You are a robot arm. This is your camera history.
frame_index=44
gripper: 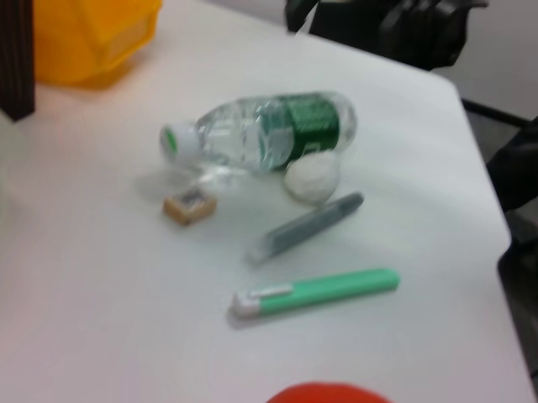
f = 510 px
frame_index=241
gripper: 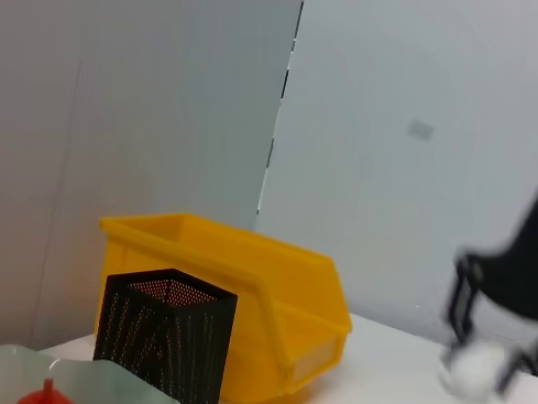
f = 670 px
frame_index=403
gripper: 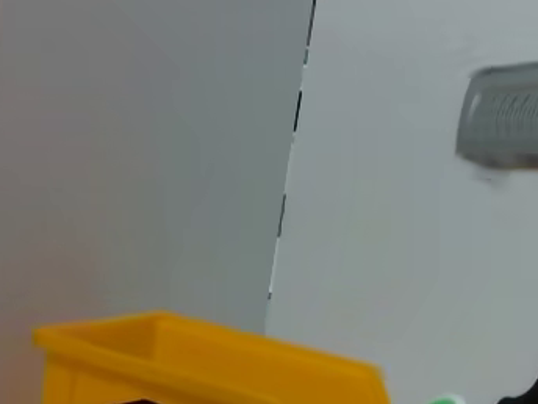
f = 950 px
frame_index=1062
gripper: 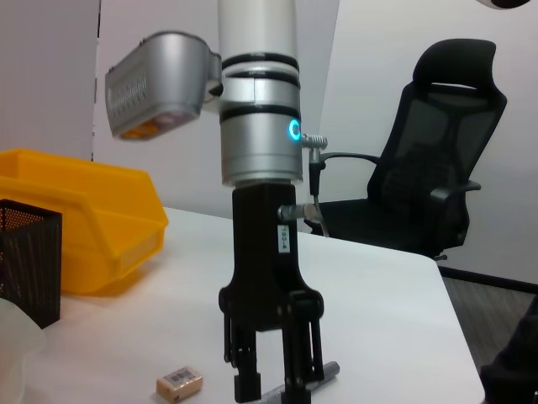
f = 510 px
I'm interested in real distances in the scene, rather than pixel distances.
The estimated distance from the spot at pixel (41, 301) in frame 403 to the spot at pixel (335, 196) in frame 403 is 362 millimeters.
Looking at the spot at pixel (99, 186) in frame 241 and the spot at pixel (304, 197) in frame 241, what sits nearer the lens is the spot at pixel (99, 186) in frame 241.
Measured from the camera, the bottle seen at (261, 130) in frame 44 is 392 millimeters away.
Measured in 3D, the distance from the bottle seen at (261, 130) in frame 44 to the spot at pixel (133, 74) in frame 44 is 193 millimeters.
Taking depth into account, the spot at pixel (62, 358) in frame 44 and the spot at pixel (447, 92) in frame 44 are 634 millimeters apart.
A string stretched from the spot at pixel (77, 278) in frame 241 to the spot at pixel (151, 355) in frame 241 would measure 241 millimeters.
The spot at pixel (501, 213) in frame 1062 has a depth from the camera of 2721 millimeters.
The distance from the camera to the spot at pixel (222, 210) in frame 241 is 891 millimeters.
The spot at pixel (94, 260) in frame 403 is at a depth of 707 millimeters.
